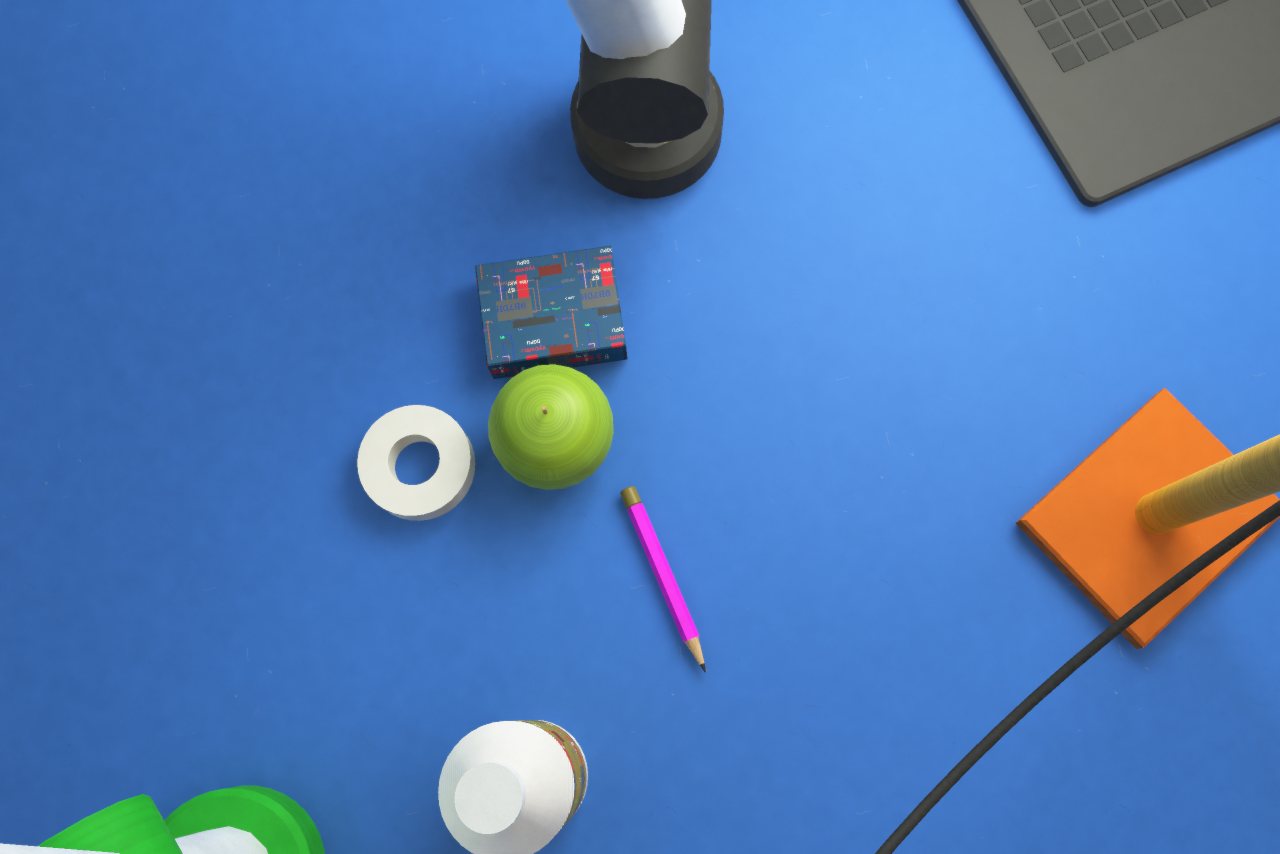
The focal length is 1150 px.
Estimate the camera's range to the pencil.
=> 695 millimetres.
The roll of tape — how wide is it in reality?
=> 73 millimetres.
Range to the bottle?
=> 506 millimetres.
